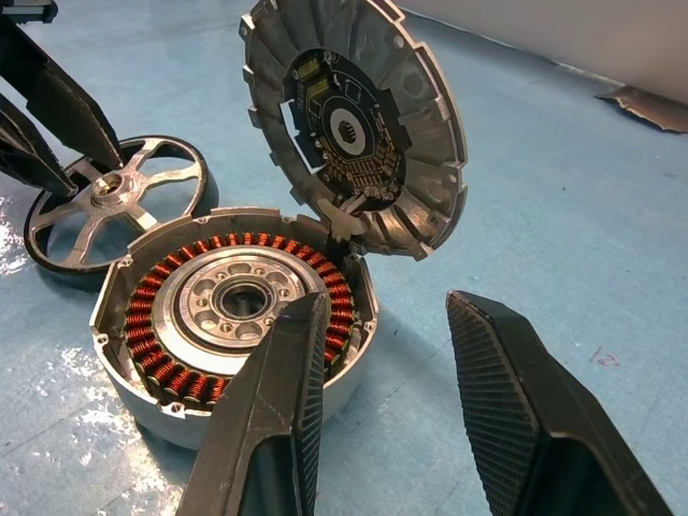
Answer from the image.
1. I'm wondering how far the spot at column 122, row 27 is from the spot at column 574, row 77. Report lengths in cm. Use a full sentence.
The spot at column 122, row 27 lies at a distance from the spot at column 574, row 77 of about 48.3 centimeters.
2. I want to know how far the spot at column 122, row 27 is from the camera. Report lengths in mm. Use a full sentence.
From where the picture was taken, the spot at column 122, row 27 is about 436 millimeters away.
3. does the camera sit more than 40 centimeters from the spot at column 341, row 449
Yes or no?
no
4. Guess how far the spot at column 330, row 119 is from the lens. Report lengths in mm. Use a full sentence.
Seen from the camera, the spot at column 330, row 119 lies at a depth of 140 millimeters.
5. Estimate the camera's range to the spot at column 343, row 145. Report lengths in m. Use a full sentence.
From the lens, the spot at column 343, row 145 is about 0.144 meters away.
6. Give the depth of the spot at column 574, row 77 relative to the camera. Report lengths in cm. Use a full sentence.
In this image, the depth of the spot at column 574, row 77 is roughly 45.4 centimeters.
